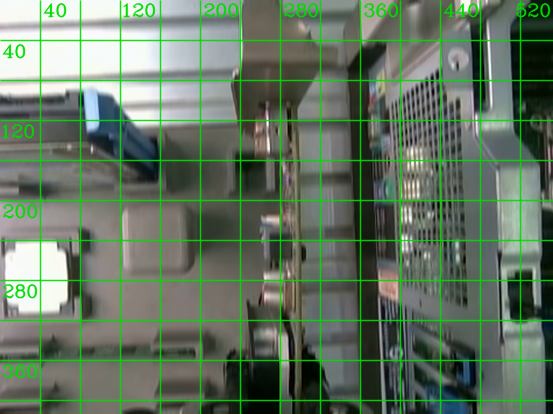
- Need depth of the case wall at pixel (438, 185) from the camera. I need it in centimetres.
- 23.1 centimetres.
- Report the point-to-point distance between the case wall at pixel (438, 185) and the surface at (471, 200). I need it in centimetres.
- approx 3.5 centimetres
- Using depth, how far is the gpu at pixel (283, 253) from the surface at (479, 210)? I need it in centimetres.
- It comes to 9.4 centimetres.
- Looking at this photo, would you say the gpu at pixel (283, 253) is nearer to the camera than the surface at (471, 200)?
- Yes.
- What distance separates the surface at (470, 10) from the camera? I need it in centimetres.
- Roughly 19.0 centimetres.
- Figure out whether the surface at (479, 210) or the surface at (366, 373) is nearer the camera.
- The surface at (479, 210) is closer.
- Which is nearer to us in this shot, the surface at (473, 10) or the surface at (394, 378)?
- The surface at (473, 10) is nearer.
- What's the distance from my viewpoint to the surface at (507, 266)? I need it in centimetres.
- Estimated at 17.8 centimetres.
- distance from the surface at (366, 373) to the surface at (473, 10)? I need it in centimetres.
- Best guess: 24.2 centimetres.
